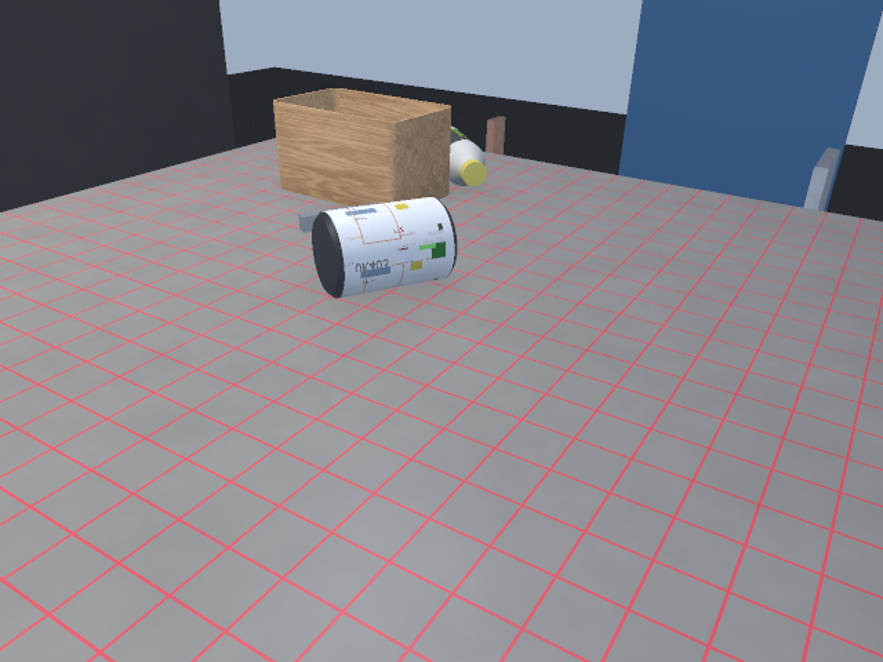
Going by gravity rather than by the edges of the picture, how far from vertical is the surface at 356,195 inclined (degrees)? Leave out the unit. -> 0
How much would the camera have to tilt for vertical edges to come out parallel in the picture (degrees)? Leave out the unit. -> 28
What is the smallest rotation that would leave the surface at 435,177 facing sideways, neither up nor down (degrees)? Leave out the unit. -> 0
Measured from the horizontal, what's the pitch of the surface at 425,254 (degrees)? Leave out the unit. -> 86
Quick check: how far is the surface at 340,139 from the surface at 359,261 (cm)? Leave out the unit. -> 27.7
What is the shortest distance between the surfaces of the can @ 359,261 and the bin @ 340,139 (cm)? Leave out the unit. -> 13.1
